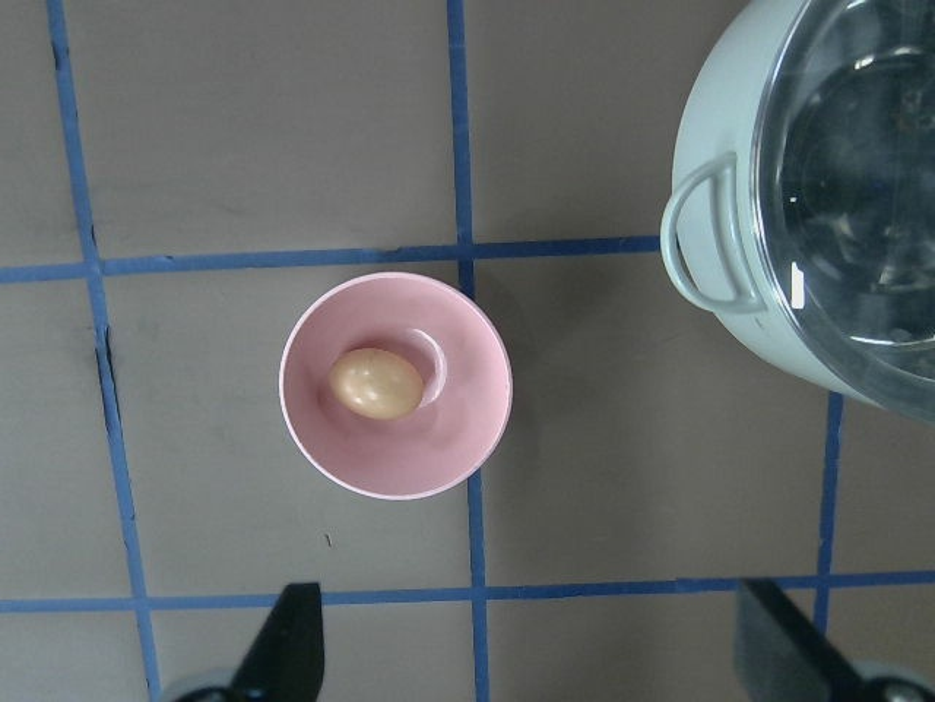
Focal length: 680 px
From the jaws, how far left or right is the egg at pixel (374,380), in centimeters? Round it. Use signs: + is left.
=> 7
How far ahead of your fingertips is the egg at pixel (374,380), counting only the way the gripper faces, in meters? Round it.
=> 0.25
